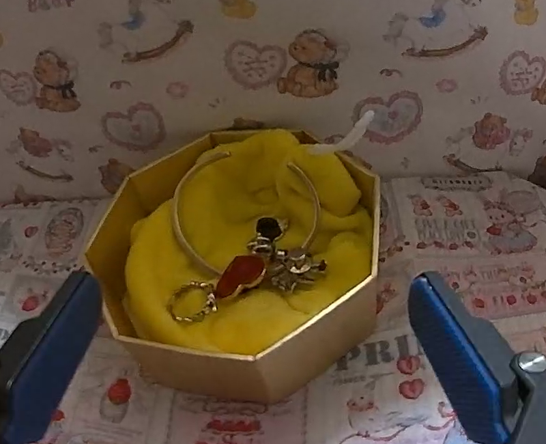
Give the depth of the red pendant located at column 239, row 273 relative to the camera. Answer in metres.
Approximately 0.171 m

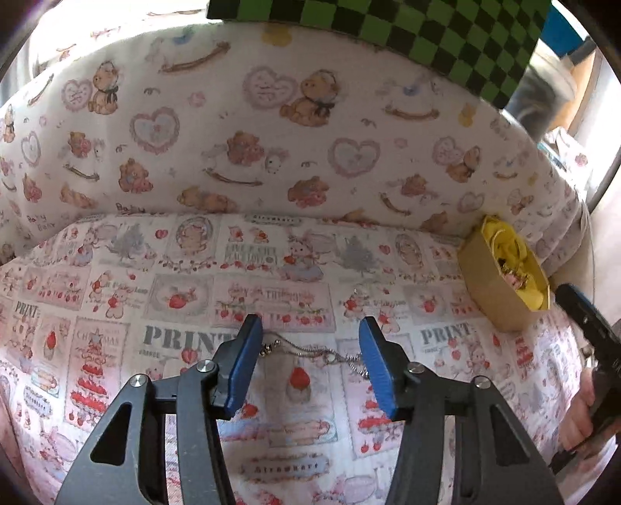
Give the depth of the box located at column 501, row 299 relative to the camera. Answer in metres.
Approximately 0.154 m

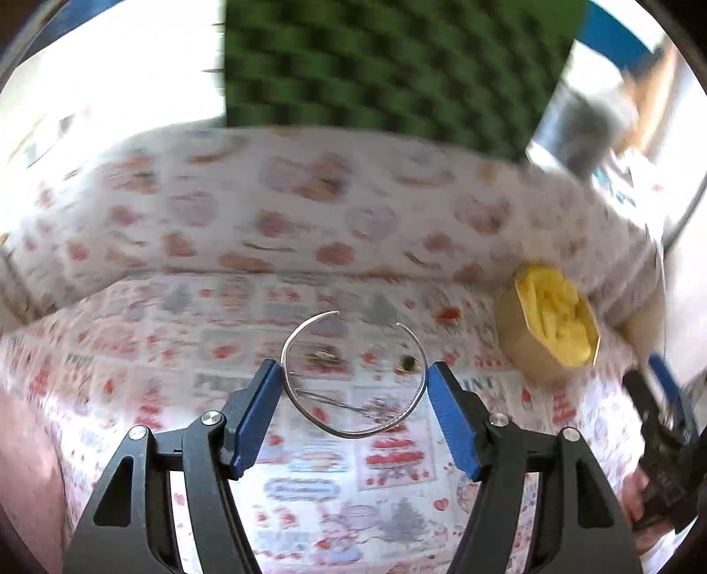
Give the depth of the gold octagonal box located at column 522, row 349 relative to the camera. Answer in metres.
Approximately 0.204 m

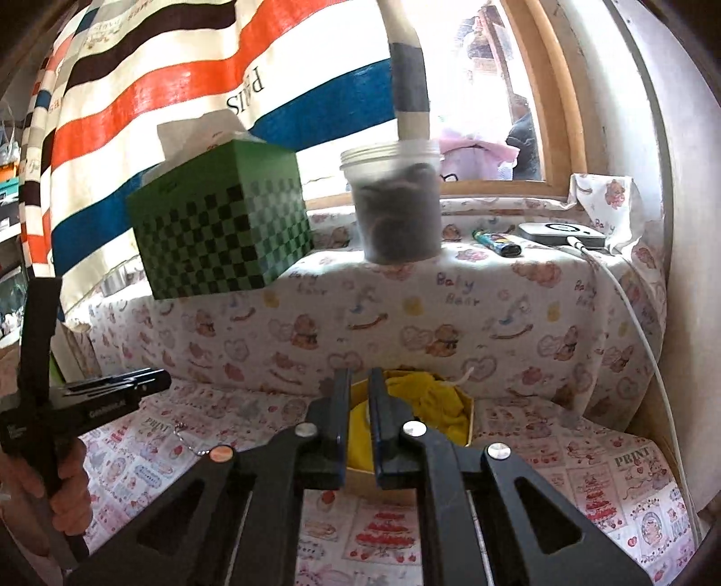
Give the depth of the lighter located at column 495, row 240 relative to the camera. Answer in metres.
Approximately 0.230 m

